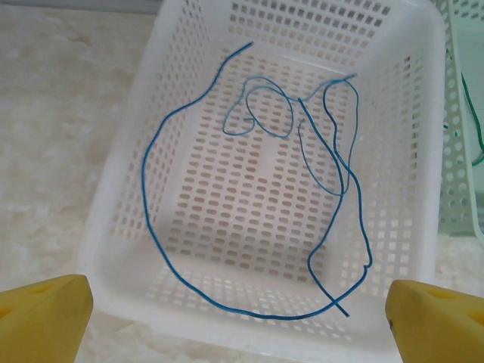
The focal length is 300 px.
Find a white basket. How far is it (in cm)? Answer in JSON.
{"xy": [239, 211], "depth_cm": 32.7}
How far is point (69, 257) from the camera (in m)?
0.30
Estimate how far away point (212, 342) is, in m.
0.20
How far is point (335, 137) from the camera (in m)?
0.36
